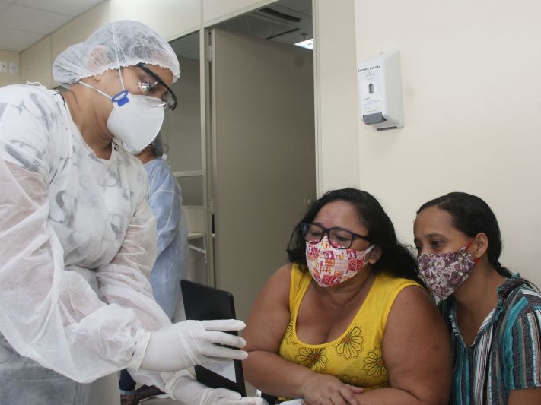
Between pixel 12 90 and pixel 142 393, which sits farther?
pixel 142 393

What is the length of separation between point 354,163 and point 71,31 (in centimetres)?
323

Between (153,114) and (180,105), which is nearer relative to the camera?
(153,114)

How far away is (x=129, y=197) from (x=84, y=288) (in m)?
0.38

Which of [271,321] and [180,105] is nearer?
[271,321]

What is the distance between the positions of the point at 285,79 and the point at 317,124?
109cm

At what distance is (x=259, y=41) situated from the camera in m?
3.28

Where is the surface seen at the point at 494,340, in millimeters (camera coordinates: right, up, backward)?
(543, -334, -1176)

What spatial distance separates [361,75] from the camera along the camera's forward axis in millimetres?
1734

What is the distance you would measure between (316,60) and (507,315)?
64.8 inches

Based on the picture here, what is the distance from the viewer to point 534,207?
143cm

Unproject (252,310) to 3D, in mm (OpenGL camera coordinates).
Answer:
(-57, -338, -1517)

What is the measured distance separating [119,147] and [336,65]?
1.32 meters

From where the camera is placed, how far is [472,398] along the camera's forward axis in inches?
48.5

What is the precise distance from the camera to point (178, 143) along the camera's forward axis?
3.74 m

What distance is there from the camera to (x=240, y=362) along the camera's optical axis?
1094mm

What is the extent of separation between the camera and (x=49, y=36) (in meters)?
4.61

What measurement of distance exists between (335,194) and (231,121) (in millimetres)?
1752

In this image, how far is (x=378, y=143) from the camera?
1771mm

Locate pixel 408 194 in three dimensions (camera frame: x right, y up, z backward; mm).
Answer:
(482, 29, -1698)

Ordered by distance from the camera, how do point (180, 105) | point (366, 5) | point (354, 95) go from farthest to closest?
point (180, 105) → point (354, 95) → point (366, 5)

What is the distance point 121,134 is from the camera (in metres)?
1.26

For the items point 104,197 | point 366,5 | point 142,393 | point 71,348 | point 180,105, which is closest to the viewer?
point 71,348
